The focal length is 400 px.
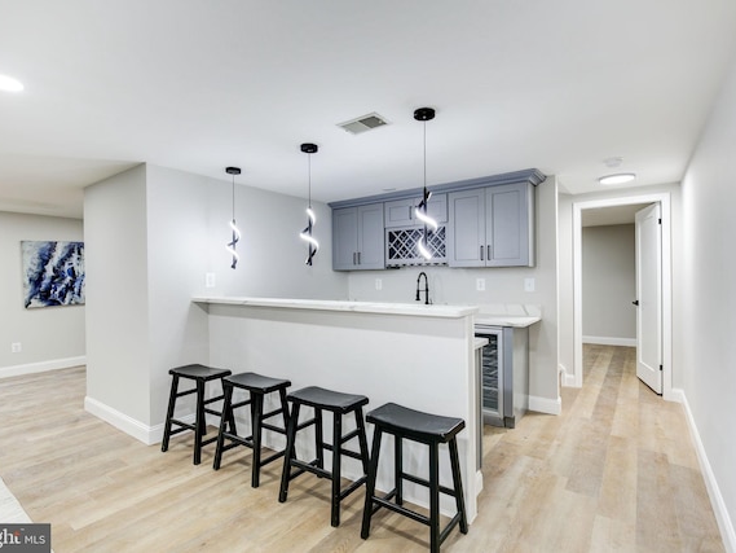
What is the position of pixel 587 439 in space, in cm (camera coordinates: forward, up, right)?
(319, -130, 176)

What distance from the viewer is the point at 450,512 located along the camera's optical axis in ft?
7.27

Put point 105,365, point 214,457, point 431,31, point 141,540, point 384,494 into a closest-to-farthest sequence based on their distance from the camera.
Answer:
1. point 431,31
2. point 141,540
3. point 384,494
4. point 214,457
5. point 105,365

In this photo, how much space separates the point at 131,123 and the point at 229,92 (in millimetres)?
818

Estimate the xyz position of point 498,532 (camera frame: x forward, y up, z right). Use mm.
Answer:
(2079, -1330, 680)

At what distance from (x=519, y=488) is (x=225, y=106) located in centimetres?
286

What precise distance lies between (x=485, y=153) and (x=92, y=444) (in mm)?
3884

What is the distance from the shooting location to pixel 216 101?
7.14 feet

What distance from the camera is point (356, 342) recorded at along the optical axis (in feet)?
8.42

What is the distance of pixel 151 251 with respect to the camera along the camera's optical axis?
329cm

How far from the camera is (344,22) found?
1503 mm

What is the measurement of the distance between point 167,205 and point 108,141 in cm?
73

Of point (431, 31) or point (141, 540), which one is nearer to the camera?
point (431, 31)

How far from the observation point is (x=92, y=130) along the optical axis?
8.34ft

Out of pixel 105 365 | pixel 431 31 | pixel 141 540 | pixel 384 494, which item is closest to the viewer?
pixel 431 31

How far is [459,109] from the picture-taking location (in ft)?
7.43

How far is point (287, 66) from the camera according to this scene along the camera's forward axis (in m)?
1.81

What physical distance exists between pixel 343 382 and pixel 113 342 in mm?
2376

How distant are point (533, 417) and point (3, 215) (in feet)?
22.7

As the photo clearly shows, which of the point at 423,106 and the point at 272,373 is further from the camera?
the point at 272,373

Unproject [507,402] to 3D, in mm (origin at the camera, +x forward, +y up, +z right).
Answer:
(3449, -1081, 1207)

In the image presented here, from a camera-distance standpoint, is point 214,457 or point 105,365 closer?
point 214,457

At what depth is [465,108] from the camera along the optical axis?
2.25m
